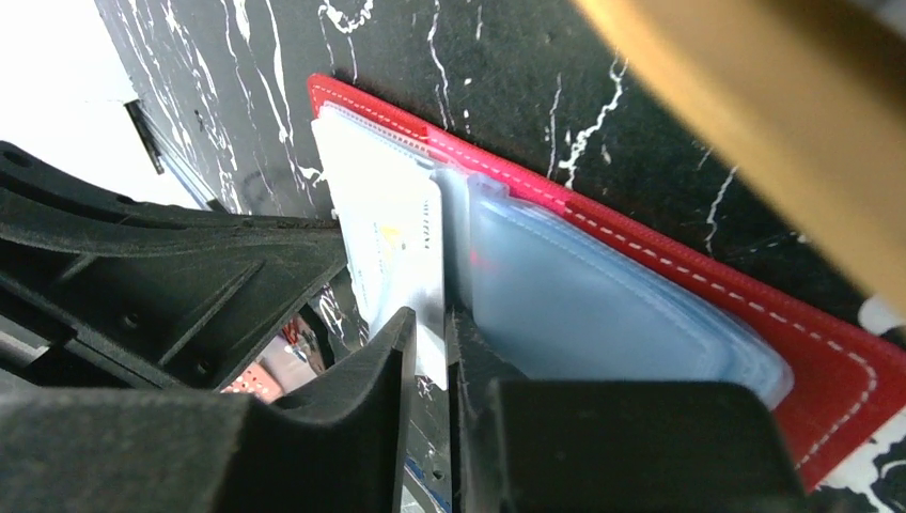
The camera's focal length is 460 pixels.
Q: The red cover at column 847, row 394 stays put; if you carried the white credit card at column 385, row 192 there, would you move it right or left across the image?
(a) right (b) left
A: (a) right
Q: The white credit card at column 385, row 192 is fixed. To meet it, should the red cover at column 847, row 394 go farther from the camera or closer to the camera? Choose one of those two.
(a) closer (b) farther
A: (b) farther
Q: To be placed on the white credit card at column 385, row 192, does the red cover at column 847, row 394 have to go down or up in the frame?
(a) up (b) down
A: (a) up
